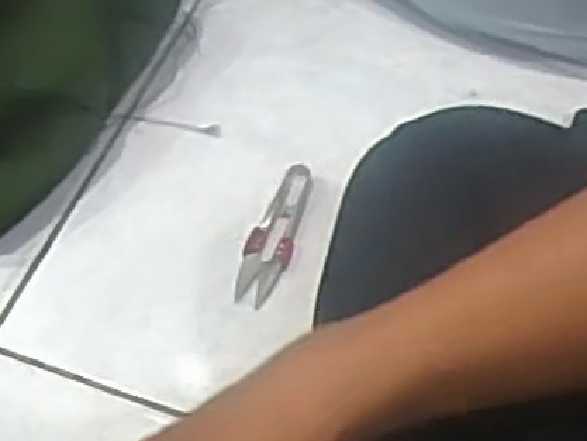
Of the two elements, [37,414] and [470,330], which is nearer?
[470,330]

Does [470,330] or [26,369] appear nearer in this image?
[470,330]

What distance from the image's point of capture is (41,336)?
567mm

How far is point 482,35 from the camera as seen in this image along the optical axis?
0.720 metres

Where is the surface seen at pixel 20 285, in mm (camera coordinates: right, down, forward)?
(-157, 37, 587)

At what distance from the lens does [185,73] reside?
69.8cm

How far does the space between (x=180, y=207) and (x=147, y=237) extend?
0.029 metres

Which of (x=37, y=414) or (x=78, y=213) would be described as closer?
(x=37, y=414)

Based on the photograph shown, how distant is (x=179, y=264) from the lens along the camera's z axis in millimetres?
608

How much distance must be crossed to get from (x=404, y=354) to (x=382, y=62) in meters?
0.410

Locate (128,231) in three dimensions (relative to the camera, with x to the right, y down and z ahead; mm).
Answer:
(-99, 7, 616)

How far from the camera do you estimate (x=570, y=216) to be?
34.4 cm

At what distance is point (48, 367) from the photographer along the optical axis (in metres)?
0.555

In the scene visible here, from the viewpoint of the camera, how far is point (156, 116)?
26.47 inches

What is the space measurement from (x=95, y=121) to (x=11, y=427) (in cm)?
20.3

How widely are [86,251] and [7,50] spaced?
134 millimetres

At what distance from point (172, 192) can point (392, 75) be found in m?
0.180

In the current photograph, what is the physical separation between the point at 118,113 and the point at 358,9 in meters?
0.200

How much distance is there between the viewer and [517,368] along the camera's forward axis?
13.39 inches

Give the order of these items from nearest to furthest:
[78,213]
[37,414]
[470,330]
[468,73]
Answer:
1. [470,330]
2. [37,414]
3. [78,213]
4. [468,73]

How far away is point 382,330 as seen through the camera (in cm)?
34.0

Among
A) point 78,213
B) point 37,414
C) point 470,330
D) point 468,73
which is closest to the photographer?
point 470,330

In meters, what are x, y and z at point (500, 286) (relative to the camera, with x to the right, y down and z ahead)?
(0.067, 0.022, 0.335)
